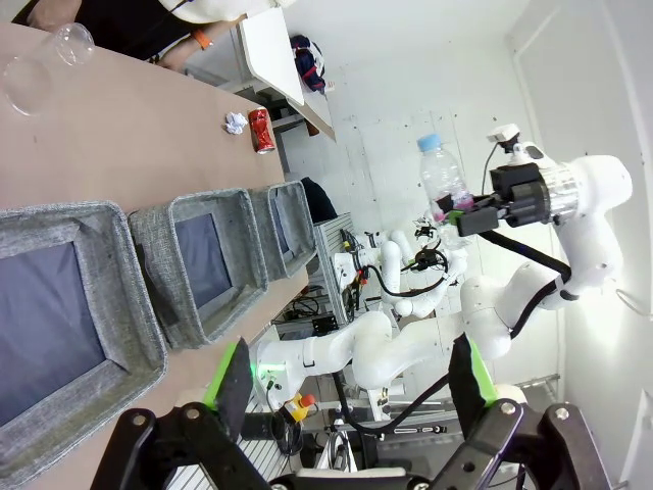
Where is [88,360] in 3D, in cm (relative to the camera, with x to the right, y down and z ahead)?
(-29.6, 13.3, 36.7)

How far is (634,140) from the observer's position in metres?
1.55

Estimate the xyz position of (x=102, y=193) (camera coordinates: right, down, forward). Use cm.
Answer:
(-32.3, -8.1, 44.8)

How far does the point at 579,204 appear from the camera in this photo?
0.46m

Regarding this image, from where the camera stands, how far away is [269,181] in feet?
3.49

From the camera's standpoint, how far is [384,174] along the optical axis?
3.57 m

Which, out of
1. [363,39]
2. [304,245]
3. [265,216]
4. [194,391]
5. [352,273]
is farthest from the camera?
[363,39]

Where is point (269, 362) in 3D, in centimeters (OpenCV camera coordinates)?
(-17.8, 32.4, 102.8)

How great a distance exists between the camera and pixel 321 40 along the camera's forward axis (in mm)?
2802

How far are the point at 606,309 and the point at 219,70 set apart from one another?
3.40 metres

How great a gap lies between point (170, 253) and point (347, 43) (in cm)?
307.3

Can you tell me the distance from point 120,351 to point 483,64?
377.9 centimetres

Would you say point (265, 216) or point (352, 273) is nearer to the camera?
point (265, 216)

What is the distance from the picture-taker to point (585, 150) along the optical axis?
7.224 feet

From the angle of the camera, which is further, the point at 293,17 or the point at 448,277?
the point at 293,17

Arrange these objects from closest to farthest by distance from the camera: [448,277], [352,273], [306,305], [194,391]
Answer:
[194,391]
[448,277]
[352,273]
[306,305]

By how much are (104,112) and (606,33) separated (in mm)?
2418

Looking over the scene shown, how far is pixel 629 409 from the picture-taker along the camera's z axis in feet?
6.17

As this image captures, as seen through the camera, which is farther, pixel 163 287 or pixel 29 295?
pixel 163 287

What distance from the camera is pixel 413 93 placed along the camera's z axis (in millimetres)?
3357

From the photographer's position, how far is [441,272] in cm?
207.2

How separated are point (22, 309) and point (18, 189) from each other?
138 millimetres

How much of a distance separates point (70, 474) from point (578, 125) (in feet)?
10.18
